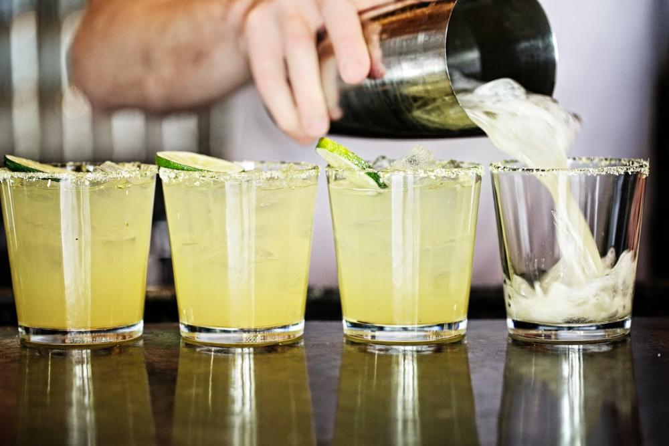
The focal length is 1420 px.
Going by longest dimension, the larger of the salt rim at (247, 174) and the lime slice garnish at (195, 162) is the salt rim.
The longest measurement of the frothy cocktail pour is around 14 centimeters.
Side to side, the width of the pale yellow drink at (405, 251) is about 7 centimeters.
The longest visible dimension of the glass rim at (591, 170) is 9 centimeters.
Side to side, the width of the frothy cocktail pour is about 5 centimeters.
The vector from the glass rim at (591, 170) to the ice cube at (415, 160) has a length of 10 centimeters.
